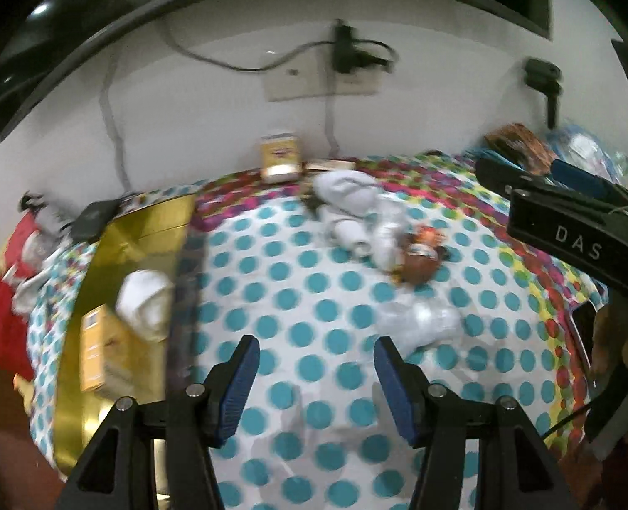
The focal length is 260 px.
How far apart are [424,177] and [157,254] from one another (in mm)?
408

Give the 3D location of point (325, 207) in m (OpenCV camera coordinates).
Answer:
(0.012, -0.052, 0.275)

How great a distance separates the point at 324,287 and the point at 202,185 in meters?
0.297

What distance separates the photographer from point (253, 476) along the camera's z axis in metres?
0.134

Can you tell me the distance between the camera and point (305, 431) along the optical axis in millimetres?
159

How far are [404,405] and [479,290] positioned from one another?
8.33 inches

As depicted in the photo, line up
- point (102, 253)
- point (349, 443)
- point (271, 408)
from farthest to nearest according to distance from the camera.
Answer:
point (102, 253) → point (271, 408) → point (349, 443)

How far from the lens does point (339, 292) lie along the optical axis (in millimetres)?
242

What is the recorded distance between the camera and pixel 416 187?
348 millimetres

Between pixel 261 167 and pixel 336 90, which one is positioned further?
pixel 261 167

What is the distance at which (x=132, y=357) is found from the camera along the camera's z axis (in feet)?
0.645

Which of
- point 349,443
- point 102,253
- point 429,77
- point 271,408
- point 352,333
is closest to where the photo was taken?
point 349,443

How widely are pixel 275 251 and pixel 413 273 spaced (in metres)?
0.150

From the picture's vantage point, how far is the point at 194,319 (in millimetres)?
221

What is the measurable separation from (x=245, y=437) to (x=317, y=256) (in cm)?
19.1

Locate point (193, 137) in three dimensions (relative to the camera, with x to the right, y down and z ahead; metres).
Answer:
(-0.198, -0.197, 0.357)

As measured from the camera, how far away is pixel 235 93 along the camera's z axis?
0.316m

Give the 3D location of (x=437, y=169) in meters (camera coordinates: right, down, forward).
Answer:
(0.211, -0.150, 0.384)

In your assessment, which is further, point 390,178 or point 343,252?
point 390,178

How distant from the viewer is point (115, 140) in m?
0.317

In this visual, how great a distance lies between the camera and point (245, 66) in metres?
0.285

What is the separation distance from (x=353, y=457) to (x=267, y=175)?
13.67 inches

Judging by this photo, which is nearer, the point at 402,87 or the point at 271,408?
the point at 271,408
